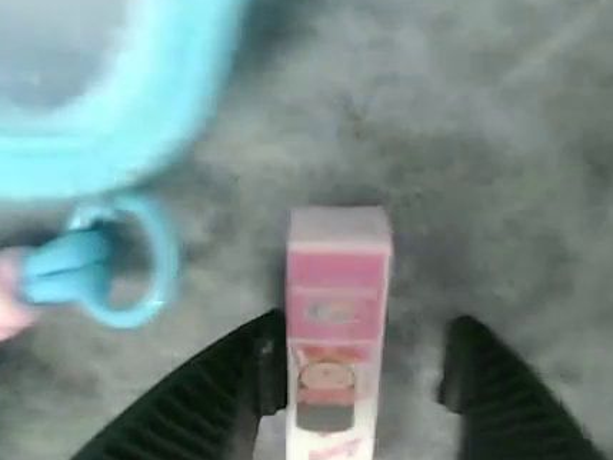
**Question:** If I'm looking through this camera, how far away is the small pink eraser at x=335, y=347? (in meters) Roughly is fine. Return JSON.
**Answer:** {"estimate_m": 0.11}

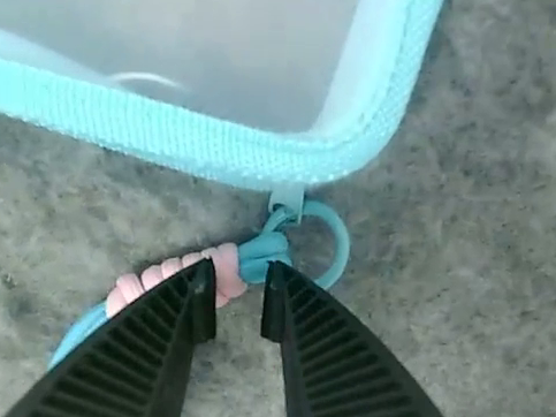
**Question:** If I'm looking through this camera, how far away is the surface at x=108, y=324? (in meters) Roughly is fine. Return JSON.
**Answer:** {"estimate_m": 0.10}

